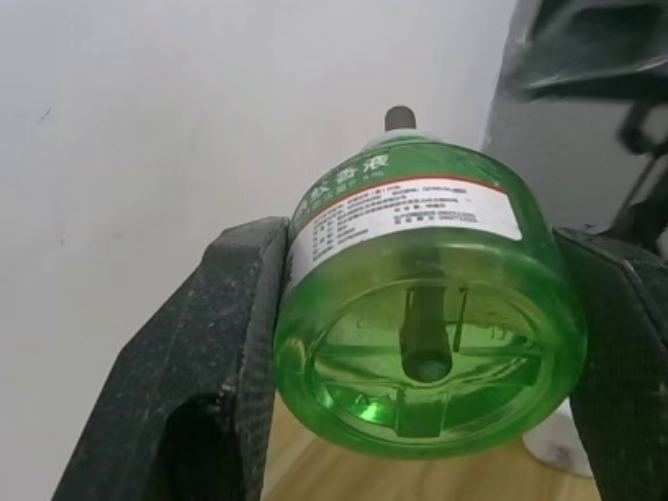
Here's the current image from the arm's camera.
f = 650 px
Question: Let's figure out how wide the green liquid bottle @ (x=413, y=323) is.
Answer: approx. 46 millimeters

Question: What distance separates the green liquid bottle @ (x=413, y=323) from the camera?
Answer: approx. 83 millimeters

